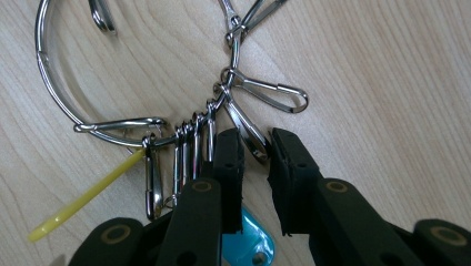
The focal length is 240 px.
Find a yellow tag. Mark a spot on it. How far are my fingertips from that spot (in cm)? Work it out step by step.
Where the fingertips would meet: at (254, 146), depth ≈ 11.2 cm
Yellow tag: at (83, 200), depth ≈ 10.8 cm
Forward = object depth - fingertip depth = 10.8 - 11.2 = -0.4 cm
Right of the fingertips ≈ -7.7 cm
Down from the fingertips ≈ 2.4 cm
Total distance = sqrt(forward^2 + right^2 + down^2) = sqrt((-0.4)^2 + (-7.7)^2 + 2.4^2) = 8.1 cm
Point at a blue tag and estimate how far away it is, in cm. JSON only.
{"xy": [250, 237], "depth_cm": 11.1}
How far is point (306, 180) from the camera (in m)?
0.071
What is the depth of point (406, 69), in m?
0.109
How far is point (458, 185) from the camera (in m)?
0.115
